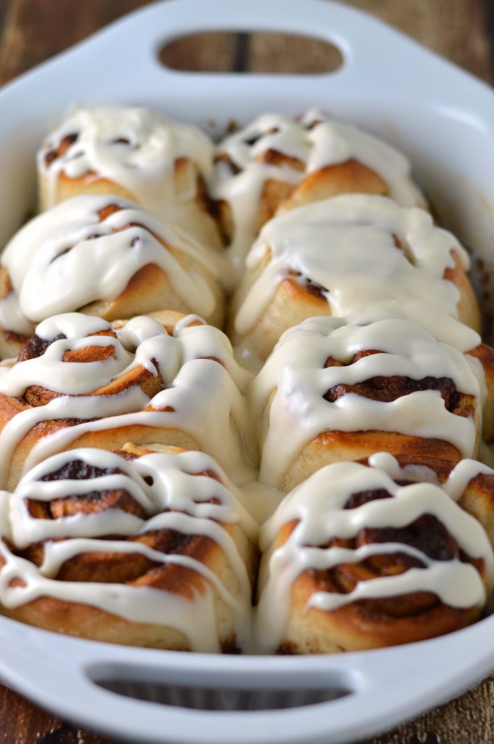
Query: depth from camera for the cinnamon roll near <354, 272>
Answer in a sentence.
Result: The camera is 59.0 cm from the cinnamon roll near <354, 272>.
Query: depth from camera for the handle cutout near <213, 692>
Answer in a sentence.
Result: The camera is 46.2 cm from the handle cutout near <213, 692>.
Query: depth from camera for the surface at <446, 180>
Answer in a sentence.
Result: The camera is 72.1 cm from the surface at <446, 180>.
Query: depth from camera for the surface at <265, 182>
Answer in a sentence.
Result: The camera is 67.0 cm from the surface at <265, 182>.
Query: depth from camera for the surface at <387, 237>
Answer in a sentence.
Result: The camera is 61.5 cm from the surface at <387, 237>.
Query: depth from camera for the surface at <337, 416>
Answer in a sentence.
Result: The camera is 51.5 cm from the surface at <337, 416>.
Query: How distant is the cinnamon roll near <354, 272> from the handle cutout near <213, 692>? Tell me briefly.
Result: roughly 20.3 cm
